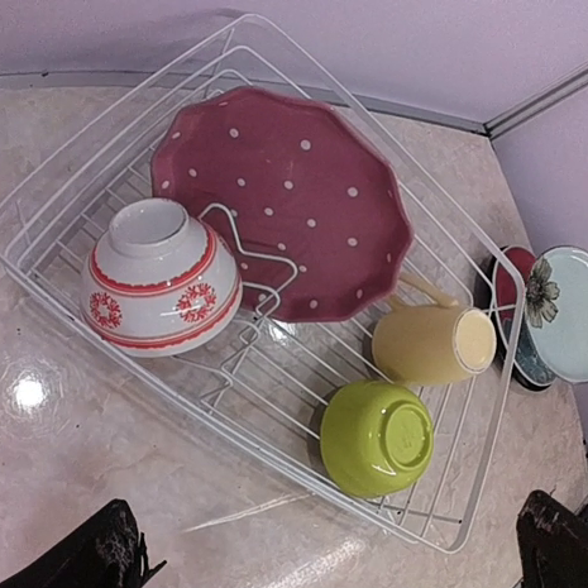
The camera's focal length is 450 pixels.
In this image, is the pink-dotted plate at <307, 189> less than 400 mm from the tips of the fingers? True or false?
True.

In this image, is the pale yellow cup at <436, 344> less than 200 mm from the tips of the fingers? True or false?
False.

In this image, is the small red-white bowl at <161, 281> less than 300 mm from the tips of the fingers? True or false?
True.

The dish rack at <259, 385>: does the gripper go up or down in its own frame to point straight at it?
Down.

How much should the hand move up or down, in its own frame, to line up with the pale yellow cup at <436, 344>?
Down 106 mm.

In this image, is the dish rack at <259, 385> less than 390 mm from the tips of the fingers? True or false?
True.

